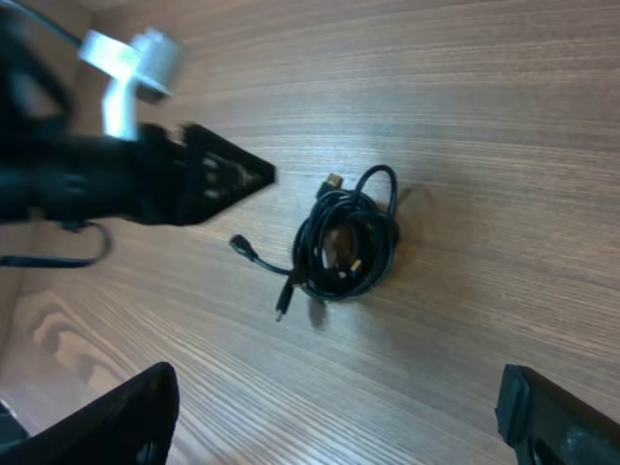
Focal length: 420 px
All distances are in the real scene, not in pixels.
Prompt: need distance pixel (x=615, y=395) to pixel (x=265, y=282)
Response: 340 millimeters

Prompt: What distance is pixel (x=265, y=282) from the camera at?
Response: 482 millimeters

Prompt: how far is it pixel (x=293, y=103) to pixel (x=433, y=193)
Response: 216 millimeters

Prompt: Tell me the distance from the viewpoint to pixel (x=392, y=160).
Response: 409 millimeters

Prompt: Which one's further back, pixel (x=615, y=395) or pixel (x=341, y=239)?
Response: pixel (x=341, y=239)

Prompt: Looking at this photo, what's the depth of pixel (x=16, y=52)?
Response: 240 millimeters

